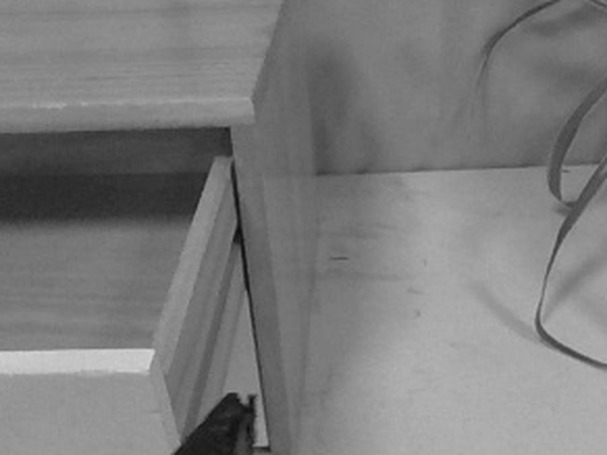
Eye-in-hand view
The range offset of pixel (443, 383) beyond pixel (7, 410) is 26.4 cm.
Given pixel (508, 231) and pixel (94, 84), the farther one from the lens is pixel (508, 231).
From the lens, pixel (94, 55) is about 39.3 cm away.
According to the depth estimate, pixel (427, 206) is 68.4 cm from the camera.
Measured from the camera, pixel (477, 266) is 60.1 cm away.
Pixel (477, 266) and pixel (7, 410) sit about 42.5 cm from each other.
